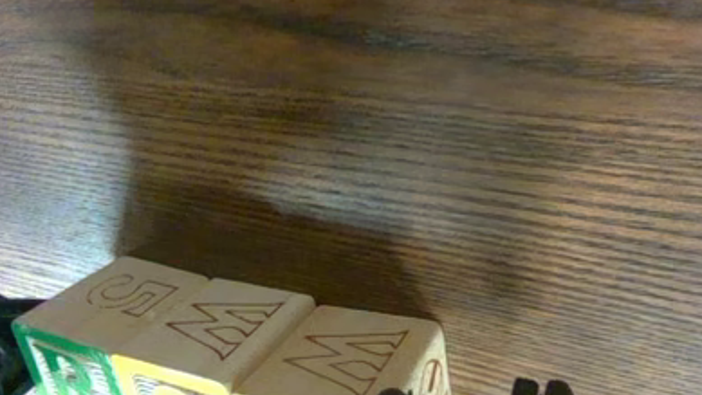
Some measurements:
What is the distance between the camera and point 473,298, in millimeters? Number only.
112
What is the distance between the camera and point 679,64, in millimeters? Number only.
79
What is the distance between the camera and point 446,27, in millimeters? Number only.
94
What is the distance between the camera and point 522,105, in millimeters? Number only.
93
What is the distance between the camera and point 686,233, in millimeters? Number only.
87
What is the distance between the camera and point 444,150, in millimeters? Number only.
103
